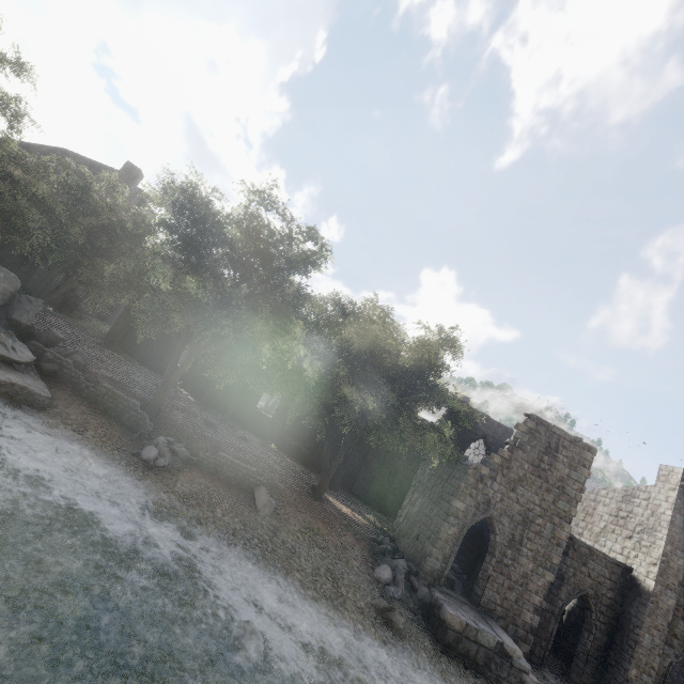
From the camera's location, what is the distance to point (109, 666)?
6.57 m

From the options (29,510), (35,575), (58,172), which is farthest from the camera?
(58,172)

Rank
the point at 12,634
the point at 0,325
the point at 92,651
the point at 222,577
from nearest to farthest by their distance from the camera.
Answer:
the point at 12,634
the point at 92,651
the point at 222,577
the point at 0,325

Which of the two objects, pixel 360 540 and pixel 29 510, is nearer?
pixel 29 510

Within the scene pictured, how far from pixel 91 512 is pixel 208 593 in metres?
4.02

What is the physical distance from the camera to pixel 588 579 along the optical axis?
707 inches

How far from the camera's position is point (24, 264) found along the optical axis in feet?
90.2

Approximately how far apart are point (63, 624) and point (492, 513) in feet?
54.7

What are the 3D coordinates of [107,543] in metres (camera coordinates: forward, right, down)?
(9.03, -6.19, 5.32)

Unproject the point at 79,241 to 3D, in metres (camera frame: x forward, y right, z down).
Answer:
(16.33, -12.53, -4.82)

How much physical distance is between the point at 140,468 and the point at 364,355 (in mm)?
10728

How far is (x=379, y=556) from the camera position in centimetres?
1683

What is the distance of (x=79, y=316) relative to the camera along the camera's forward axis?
31734 mm

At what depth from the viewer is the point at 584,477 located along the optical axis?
17766 mm

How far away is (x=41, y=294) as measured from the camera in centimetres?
2759

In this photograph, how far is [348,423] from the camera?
18297mm

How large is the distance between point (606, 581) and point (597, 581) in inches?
19.3

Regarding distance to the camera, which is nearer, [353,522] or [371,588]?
[371,588]

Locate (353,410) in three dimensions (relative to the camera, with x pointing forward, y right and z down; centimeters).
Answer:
(1844, 60, 372)

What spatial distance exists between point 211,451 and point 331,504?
774 cm

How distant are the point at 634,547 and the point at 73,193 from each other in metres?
35.3

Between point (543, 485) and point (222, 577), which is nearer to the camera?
point (222, 577)

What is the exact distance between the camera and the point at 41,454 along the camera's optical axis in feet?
34.2
